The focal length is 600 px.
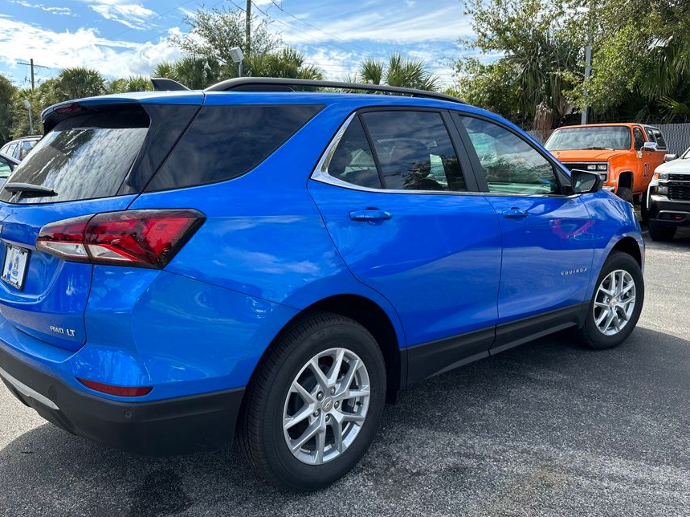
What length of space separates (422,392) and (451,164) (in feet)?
4.60

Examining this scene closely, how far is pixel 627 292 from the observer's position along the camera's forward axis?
4.56 m

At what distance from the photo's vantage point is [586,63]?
16.7 meters

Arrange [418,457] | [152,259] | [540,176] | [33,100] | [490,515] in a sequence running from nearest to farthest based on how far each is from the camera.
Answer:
[152,259] < [490,515] < [418,457] < [540,176] < [33,100]

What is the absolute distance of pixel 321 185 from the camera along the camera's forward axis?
8.25ft

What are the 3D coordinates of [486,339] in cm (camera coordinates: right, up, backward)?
(77, -45, -331)

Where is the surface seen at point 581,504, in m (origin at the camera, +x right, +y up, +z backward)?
(0.99, -1.03, -2.53)

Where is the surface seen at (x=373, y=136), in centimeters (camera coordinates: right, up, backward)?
(14, 58, -284)

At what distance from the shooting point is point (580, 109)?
647 inches

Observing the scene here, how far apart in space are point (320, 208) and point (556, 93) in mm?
20118

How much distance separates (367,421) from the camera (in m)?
2.70

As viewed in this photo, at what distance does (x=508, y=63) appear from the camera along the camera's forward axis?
69.1ft

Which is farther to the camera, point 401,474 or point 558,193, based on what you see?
point 558,193

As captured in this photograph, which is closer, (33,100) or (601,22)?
(601,22)

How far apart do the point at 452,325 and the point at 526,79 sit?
19.7m

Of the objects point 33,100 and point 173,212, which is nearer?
point 173,212

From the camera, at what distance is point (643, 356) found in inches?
172

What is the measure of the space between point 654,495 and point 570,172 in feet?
7.09

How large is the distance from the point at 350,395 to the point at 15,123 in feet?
197

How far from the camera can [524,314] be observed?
3.56m

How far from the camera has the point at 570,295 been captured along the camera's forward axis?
3944mm

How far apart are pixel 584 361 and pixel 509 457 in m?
1.63

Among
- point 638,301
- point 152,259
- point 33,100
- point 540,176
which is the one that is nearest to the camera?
point 152,259
